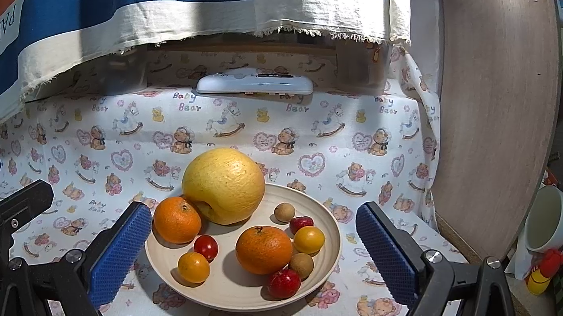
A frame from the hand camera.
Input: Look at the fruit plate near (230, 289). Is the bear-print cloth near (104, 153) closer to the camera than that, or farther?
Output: farther
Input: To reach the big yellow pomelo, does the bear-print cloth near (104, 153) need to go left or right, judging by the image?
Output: right
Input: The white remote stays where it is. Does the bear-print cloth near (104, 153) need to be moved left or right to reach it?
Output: right
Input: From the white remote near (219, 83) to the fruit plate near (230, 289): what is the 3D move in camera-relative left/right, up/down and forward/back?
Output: right by 2cm / down by 19cm / back by 11cm
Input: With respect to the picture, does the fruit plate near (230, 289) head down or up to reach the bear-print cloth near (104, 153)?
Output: up
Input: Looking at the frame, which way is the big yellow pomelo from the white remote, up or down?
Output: down
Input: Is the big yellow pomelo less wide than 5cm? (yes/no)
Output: no
